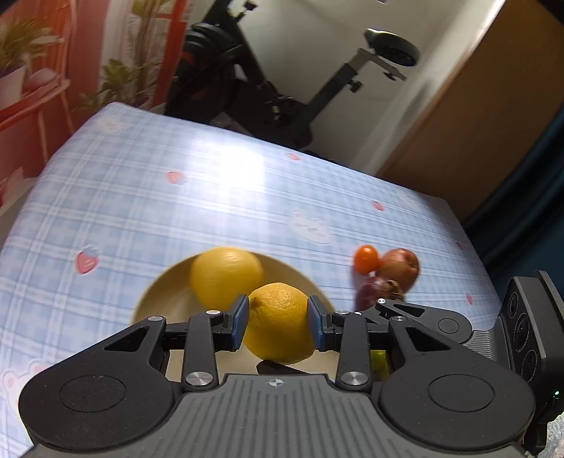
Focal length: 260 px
I need the depth offset of pixel (495, 310) relative to pixel (354, 357), please. Report lengths in mm. Roughly is fine.
Answer:
363 millimeters
What's the depth to pixel (418, 168) in mm? Roughly is fine.
Answer:
642 millimeters
Estimate how far from the lens pixel (417, 173) is. Report lengths in mm. Roughly is fine.
Answer:
650 millimeters
What is the depth value of pixel (139, 384) in mm? Roughly is fine.
Answer:
53 millimeters
Let me know the depth of pixel (371, 138). Report lengths in mm. Roughly is fine.
Answer:
1126 millimeters
Camera distance of pixel (281, 157) in mm? Roughly is fine.
Answer:
440 millimeters
